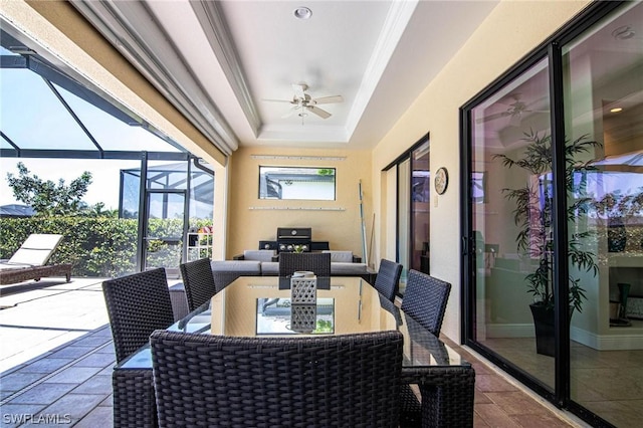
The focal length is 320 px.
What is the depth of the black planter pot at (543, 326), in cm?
226.0
